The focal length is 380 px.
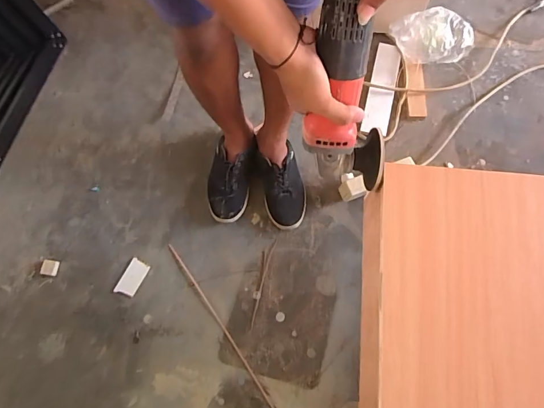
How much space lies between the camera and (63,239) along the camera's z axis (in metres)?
0.99

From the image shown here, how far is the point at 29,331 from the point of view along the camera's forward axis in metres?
0.93

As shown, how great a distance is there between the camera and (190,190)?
40.44 inches

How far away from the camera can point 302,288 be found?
94.3 centimetres

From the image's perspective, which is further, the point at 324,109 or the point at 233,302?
the point at 233,302

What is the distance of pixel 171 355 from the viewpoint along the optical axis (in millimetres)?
890

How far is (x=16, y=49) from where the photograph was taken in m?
1.09

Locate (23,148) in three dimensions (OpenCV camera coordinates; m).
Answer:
(-0.686, -0.152, 1.065)

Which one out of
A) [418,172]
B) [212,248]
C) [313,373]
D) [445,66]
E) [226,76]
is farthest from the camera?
[445,66]

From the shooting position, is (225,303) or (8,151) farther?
(8,151)

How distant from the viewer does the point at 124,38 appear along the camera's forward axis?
3.939 ft

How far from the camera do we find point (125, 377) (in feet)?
2.89

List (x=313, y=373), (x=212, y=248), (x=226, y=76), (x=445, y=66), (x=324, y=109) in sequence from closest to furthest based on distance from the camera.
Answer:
(x=324, y=109)
(x=226, y=76)
(x=313, y=373)
(x=212, y=248)
(x=445, y=66)

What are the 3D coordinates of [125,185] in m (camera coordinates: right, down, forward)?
(-0.392, -0.048, 1.027)

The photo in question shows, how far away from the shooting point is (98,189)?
103.4 cm

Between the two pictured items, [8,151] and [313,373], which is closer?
[313,373]

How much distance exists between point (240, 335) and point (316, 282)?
0.22 meters

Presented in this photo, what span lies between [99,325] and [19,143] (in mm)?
556

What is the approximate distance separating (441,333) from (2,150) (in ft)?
3.75

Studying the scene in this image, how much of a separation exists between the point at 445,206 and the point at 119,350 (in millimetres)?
803

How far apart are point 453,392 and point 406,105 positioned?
0.83m

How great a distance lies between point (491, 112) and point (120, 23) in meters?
1.15

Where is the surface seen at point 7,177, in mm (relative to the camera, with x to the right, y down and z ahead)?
(-713, -72, 1041)
